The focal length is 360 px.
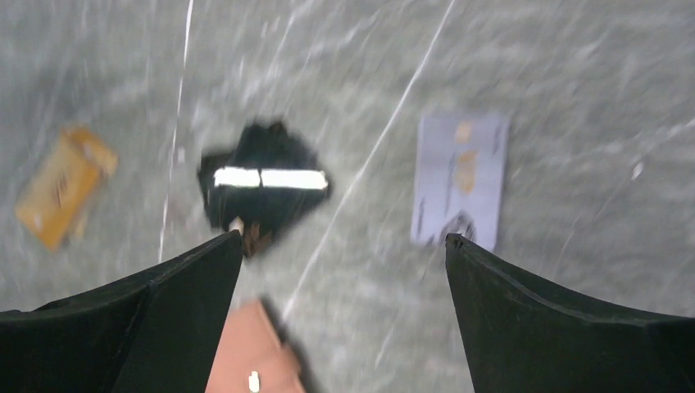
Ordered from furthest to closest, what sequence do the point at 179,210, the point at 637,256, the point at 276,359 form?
1. the point at 179,210
2. the point at 276,359
3. the point at 637,256

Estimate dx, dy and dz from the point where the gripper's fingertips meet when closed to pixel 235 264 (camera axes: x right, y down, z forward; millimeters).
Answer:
(-42, 9, -6)

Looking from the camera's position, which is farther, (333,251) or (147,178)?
(147,178)

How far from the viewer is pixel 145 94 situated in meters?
0.302

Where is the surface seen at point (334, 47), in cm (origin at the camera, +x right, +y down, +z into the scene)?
(-1.4, -11.0, 26.7)

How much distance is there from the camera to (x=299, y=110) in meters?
0.271

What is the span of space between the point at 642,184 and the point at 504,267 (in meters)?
0.186

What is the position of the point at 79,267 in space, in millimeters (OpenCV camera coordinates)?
(-244, 65, 314)

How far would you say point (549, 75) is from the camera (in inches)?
9.23

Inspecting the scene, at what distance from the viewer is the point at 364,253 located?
25.9cm

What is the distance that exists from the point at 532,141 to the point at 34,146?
426 millimetres

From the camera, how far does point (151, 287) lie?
8.6cm

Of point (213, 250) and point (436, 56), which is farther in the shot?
point (436, 56)

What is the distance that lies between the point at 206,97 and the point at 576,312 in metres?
0.293

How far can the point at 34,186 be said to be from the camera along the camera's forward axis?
323 mm

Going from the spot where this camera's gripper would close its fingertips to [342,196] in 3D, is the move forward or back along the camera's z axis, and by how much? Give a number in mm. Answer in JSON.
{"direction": "forward", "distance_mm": 114}

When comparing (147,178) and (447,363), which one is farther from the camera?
(147,178)

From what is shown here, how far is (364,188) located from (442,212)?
0.059m

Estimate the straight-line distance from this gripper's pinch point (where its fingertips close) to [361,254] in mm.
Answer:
113

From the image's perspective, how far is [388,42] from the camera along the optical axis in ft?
0.846

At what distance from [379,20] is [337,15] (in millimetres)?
33

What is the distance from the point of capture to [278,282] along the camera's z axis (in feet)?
0.895

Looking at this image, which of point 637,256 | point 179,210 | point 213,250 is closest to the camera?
point 213,250

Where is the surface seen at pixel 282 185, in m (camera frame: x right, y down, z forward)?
(-0.053, -0.007, 0.264)

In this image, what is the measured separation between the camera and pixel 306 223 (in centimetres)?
26.9

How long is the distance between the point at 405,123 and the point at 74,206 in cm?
29.3

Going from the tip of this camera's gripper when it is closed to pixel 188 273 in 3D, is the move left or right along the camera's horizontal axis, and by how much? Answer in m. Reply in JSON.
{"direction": "left", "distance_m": 0.042}
